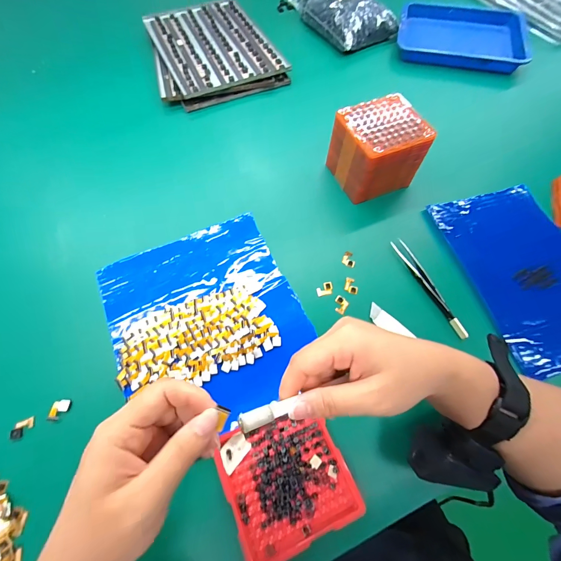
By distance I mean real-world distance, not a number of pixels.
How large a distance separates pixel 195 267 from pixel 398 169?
270 mm

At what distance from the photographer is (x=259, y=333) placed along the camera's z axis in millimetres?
318

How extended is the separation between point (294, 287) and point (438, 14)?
0.62 m

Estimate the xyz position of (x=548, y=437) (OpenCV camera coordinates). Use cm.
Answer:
(19.6, 11.4, 22.3)

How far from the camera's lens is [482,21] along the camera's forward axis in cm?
56.7

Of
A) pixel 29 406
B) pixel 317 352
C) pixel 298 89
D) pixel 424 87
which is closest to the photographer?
pixel 317 352

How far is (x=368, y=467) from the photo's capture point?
27.2 centimetres

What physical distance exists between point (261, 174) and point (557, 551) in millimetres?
474

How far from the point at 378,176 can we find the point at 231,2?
50.7 centimetres

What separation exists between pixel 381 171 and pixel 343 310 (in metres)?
0.17

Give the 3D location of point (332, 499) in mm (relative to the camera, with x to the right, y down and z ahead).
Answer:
(44, 182, 255)

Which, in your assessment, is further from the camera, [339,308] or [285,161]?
[285,161]

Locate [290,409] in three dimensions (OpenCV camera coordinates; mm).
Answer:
(7, 83, 197)

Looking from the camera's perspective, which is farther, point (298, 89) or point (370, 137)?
point (298, 89)

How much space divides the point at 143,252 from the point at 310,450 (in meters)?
0.28

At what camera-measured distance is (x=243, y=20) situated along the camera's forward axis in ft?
1.82

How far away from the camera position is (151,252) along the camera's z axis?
36.7cm

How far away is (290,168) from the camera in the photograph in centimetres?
43.0

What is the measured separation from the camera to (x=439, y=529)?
1.303 feet

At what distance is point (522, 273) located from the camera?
13.91 inches

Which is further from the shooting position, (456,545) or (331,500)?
(456,545)

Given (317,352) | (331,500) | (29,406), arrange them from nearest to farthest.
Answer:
(317,352)
(331,500)
(29,406)

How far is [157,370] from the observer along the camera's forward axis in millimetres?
304
